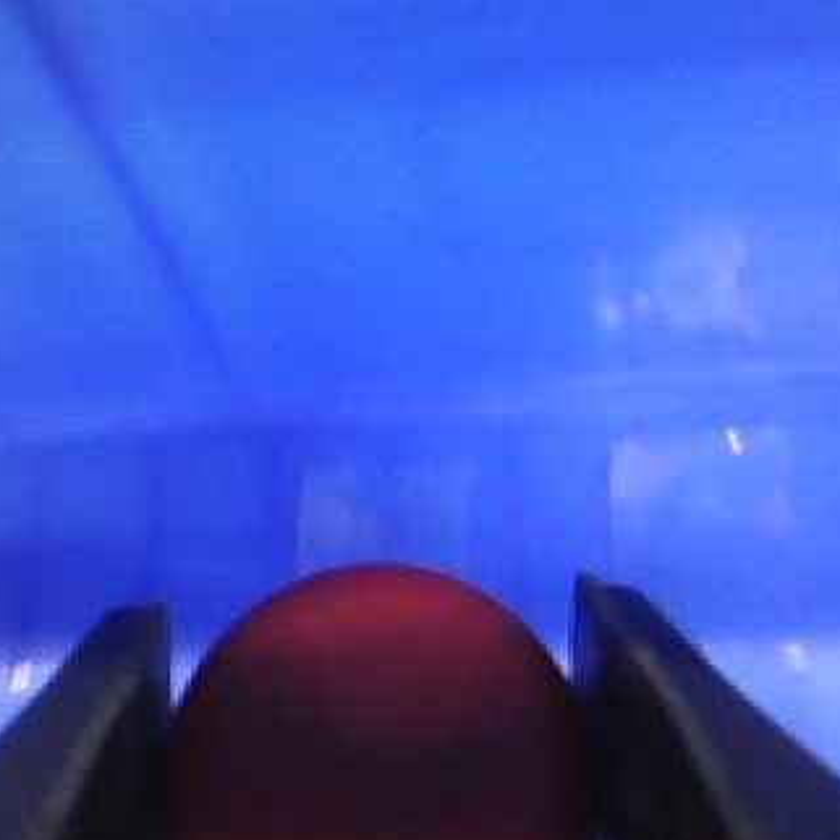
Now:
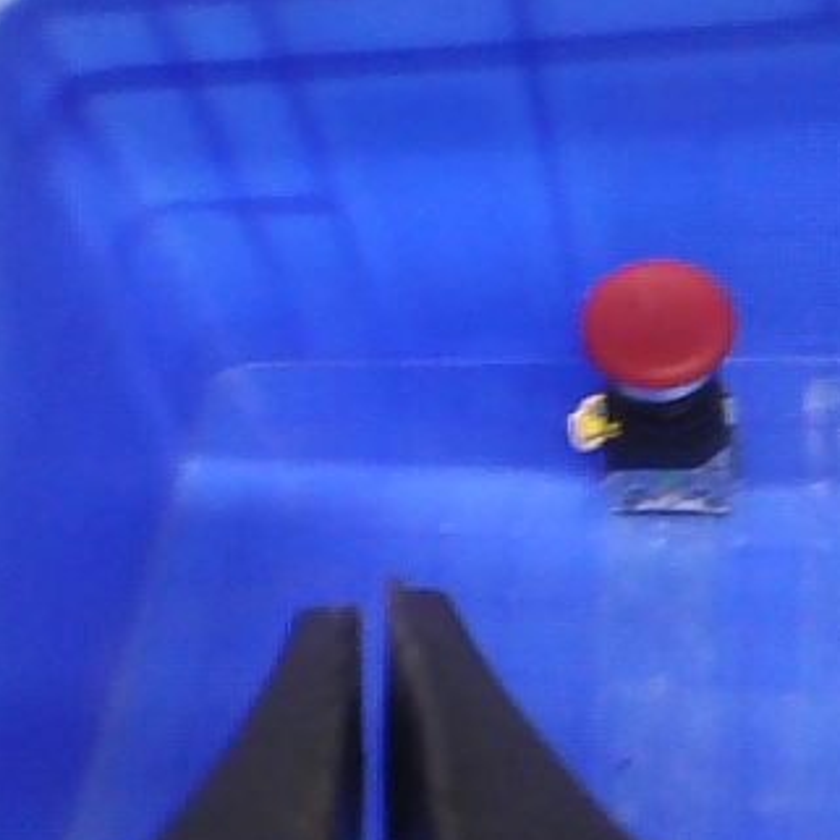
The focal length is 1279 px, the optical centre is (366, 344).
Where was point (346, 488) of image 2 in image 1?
out of view
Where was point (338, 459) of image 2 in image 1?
out of view
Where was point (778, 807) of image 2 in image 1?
out of view
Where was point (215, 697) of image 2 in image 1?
out of view
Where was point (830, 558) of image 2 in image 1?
hidden
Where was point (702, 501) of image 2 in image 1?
hidden
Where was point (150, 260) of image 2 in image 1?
out of view
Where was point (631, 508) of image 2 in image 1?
hidden
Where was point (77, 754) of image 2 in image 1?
out of view
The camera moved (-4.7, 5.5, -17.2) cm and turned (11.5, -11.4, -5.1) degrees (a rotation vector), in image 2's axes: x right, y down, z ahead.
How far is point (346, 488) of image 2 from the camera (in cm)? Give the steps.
Same point in image 1: out of view, so can't triangulate
Depth by eye ≈ 38.9 cm
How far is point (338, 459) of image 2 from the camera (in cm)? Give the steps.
Same point in image 1: out of view, so can't triangulate
Depth by eye ≈ 39.6 cm
